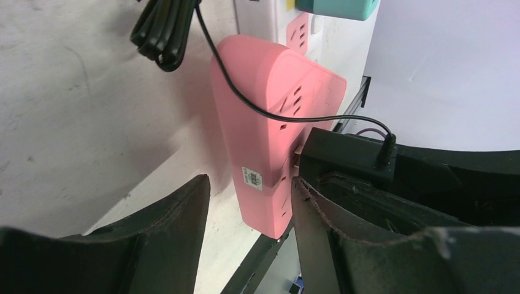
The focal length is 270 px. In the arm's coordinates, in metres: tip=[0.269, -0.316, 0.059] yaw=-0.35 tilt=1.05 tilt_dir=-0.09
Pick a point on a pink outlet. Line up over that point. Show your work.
Pink outlet: pixel (287, 85)
Spot straight below the gripper: (241, 176)
Offset right in the picture ≈ 0.017 m
Offset up in the picture ≈ 0.052 m
Picture right, in the arm's axes = (cos(yaw), sin(yaw)) = (cos(-0.35), sin(-0.35)) = (0.939, -0.343)
Picture up, in the arm's axes = (-sin(yaw), cos(yaw)) = (0.343, 0.939)
Move = offset right * picture right + offset up * picture up = 0.017 * (0.939, -0.343) + 0.052 * (0.343, 0.939) = (0.034, 0.043) m
Goal = tip + move = (0.269, -0.316) + (0.034, 0.043) = (0.303, -0.273) m
Length of the move = sqrt(0.034^2 + 0.043^2) = 0.055 m
Lined up before the move (within 0.02 m)? 0.055 >= 0.02, so no
